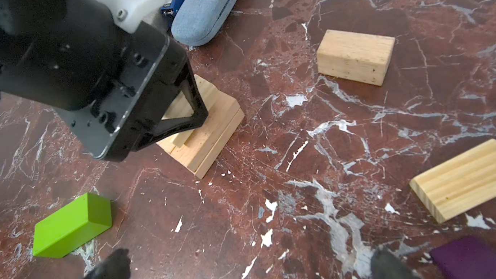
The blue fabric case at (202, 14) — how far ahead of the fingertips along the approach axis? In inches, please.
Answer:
10.6 in
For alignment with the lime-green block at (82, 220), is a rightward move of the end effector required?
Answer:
No
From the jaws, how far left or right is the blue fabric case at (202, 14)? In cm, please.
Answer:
5.2 cm left
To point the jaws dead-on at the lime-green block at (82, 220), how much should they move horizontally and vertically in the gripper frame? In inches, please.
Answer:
5.9 in left and 3.5 in down
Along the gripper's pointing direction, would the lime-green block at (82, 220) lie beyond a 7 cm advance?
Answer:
Yes
